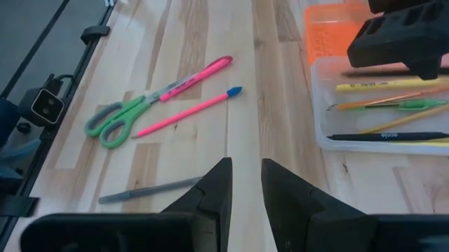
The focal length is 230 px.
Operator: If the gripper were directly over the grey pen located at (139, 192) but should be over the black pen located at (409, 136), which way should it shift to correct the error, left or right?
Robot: right
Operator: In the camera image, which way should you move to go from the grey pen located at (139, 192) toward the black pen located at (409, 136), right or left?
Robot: right
